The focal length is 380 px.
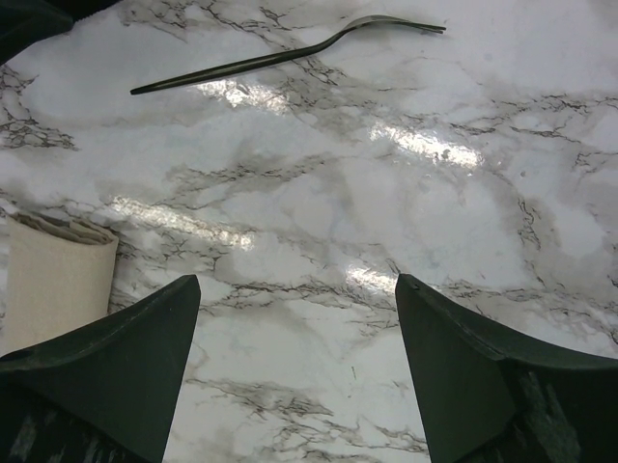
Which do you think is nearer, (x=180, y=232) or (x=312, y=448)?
(x=180, y=232)

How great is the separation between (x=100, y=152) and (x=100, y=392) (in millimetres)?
261

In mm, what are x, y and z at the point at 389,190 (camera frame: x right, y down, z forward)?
(57, -32, 278)

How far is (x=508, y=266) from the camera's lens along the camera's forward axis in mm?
285

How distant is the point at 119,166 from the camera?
293 millimetres

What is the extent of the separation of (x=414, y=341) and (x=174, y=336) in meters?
0.08

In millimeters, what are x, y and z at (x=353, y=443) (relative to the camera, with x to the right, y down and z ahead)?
(39, 193, 346)

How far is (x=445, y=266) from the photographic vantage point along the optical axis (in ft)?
0.95

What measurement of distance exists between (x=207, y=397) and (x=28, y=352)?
30.0 centimetres

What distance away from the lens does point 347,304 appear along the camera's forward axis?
307 millimetres

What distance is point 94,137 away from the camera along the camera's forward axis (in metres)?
0.29

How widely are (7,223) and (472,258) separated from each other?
15.02 inches

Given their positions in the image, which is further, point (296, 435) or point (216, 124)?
point (296, 435)

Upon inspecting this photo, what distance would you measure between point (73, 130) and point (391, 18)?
247mm

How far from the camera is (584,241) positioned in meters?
0.27

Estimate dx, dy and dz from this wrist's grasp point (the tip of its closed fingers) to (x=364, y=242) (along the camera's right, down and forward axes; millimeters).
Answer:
(47, -13, 142)

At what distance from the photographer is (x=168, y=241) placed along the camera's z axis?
307mm

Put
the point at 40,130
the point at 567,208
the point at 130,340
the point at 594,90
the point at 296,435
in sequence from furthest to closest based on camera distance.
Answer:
the point at 296,435 > the point at 40,130 > the point at 567,208 > the point at 594,90 > the point at 130,340

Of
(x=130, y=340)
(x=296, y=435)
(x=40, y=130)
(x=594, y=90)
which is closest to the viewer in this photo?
(x=130, y=340)

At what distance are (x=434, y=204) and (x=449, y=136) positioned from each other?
0.05 metres

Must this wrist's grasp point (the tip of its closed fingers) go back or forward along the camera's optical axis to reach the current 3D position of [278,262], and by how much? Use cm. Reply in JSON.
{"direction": "forward", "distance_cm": 15.4}

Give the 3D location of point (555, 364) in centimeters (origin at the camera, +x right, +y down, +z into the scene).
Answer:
(4.1, 2.2, 6.3)

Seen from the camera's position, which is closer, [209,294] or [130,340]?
[130,340]

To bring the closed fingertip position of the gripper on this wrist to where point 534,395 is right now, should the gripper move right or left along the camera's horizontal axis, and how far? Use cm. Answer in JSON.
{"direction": "right", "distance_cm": 4.0}

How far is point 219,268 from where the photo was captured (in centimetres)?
30.9

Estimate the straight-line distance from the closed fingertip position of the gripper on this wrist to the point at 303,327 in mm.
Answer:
178

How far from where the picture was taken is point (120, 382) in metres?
0.09
